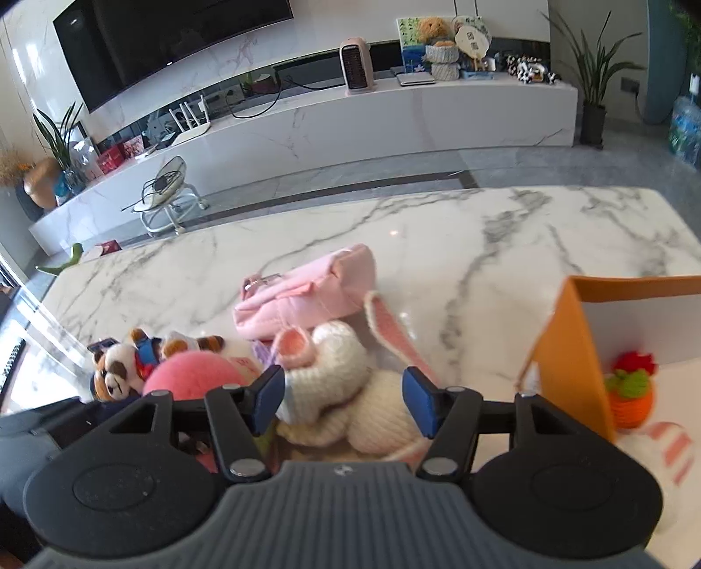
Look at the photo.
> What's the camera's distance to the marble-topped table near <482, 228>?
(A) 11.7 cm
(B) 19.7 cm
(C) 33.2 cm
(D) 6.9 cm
C
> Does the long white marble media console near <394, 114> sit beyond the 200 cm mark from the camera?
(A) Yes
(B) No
B
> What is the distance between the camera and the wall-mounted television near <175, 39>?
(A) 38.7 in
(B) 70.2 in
A
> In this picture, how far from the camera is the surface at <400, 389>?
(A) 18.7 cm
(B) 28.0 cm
A
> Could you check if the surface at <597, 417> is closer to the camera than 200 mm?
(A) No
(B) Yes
B
